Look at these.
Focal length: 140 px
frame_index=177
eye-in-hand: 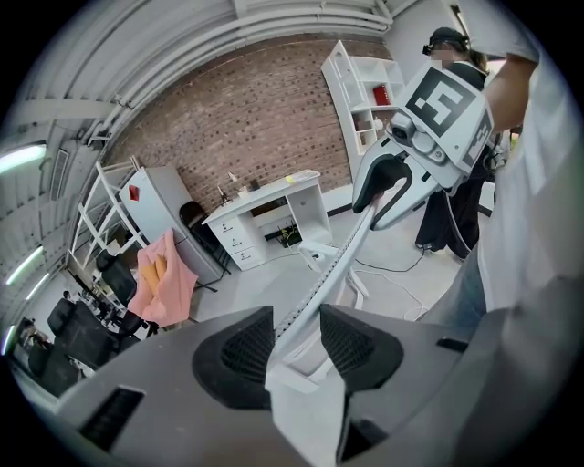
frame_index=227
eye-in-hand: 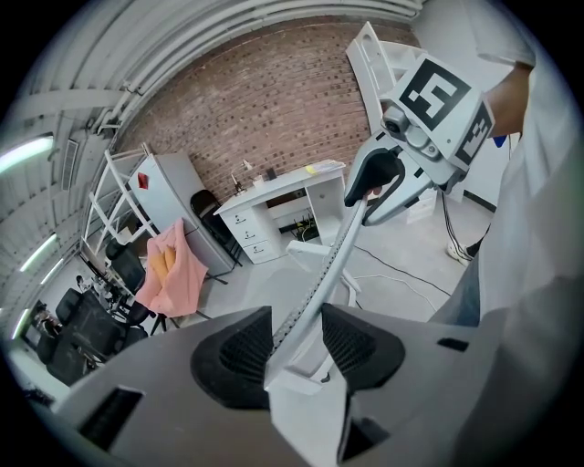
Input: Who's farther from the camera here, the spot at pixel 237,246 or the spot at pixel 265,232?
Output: The spot at pixel 237,246
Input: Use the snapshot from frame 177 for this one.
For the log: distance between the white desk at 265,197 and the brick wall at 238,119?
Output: Roughly 1.04 meters
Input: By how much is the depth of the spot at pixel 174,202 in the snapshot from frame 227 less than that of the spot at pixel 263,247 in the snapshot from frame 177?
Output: 0.66 meters
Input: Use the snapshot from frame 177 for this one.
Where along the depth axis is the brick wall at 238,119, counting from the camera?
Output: Roughly 1.22 meters
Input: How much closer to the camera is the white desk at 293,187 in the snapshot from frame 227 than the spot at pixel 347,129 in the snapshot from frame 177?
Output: 0.22 meters
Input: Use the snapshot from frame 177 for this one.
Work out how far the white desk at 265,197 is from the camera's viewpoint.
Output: Roughly 1.17 meters
